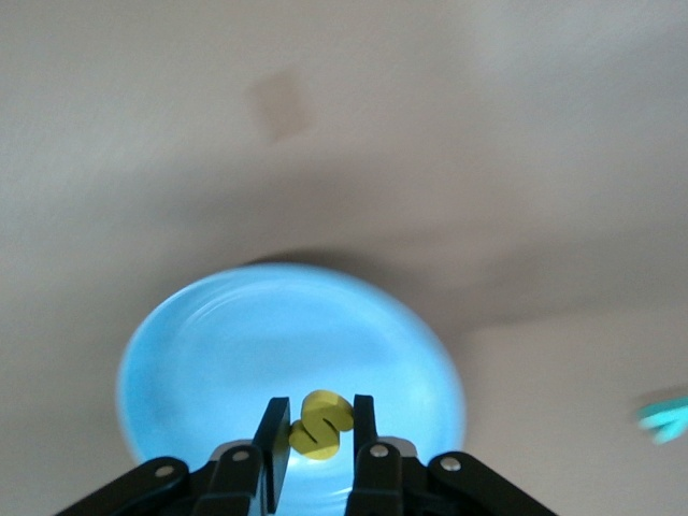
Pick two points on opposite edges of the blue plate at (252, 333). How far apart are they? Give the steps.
Actual size: about 18.0 cm
Edges: (121, 370), (449, 359)
Size in the image = sqrt((449 - 121)^2 + (370 - 359)^2) = 328 px
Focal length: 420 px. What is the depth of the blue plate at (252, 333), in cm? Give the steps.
Distance = focal length * actual size / size in the image = 420 * 18.0 / 328 = 23.0 cm
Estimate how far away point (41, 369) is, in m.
0.266
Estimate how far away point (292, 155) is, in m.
0.210
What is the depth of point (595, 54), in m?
0.186
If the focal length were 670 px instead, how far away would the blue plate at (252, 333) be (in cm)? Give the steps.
Distance = focal length * actual size / size in the image = 670 * 18.0 / 328 = 36.8 cm
